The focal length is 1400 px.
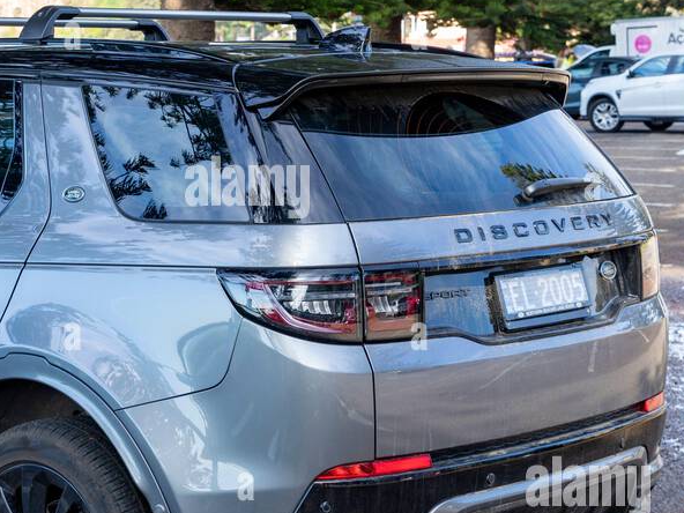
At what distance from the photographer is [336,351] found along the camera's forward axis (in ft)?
11.3

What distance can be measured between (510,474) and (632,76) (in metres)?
29.3

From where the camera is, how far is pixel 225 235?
353cm

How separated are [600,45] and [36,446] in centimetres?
4903

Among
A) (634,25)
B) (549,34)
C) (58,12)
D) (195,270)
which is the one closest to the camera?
(195,270)

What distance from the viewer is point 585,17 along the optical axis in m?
36.8

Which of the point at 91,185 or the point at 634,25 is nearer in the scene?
the point at 91,185

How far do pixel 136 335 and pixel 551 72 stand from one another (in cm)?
162

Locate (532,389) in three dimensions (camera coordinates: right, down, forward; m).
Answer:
(0.51, 0.36, 3.80)

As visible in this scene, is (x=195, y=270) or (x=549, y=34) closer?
(x=195, y=270)

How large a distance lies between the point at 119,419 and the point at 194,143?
76cm

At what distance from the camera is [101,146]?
12.7 ft

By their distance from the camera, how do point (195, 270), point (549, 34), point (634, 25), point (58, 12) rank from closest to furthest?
point (195, 270) → point (58, 12) → point (549, 34) → point (634, 25)

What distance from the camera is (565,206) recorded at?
4111 mm

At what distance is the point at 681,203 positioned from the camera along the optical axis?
1730 centimetres

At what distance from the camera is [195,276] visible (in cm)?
352

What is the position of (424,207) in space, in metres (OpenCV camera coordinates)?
(0.22, -0.13, 3.69)

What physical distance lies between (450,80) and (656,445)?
1328mm

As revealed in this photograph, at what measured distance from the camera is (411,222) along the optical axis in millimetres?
3619

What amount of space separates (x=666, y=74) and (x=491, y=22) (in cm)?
413

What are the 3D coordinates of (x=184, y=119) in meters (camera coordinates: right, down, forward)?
(-0.43, -0.37, 3.78)

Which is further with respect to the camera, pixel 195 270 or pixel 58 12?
pixel 58 12

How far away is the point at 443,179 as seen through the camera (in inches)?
150
